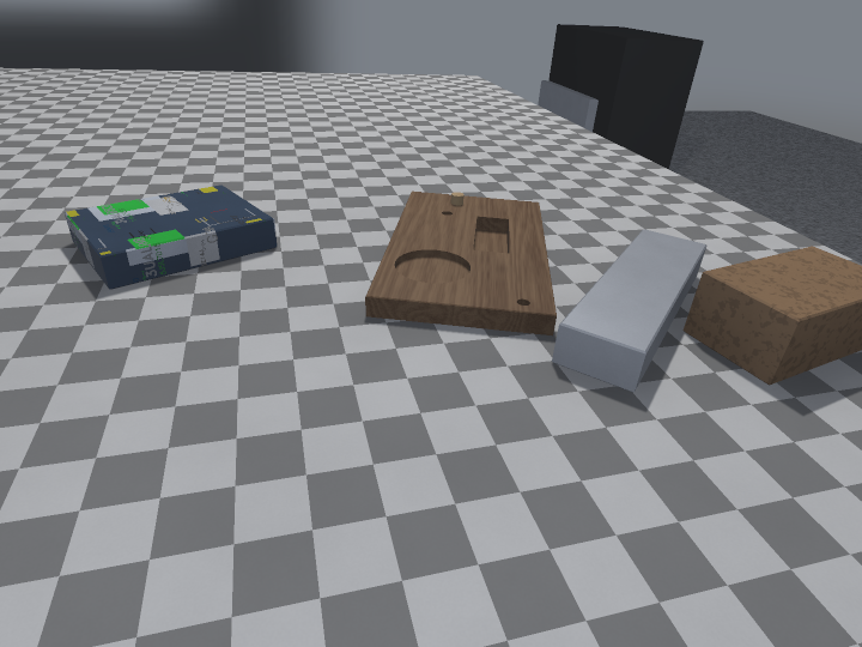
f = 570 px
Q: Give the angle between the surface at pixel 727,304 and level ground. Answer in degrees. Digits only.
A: 90
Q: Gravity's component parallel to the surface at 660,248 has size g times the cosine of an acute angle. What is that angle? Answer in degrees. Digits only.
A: 90
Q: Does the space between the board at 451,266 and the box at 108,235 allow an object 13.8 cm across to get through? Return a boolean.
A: false
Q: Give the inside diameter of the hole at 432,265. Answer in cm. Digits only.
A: 4.1
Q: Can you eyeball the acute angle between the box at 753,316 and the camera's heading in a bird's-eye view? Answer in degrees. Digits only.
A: 61
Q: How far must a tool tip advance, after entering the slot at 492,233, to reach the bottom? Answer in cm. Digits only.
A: 0.9
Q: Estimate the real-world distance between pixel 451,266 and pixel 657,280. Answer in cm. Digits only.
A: 10.6
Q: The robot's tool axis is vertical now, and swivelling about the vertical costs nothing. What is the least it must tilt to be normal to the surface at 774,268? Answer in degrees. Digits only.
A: 0
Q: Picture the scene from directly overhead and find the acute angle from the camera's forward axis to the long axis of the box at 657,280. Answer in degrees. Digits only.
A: 31
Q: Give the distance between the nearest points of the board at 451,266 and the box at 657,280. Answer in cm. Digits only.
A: 0.8
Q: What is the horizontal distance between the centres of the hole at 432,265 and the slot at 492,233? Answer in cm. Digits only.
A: 6.1
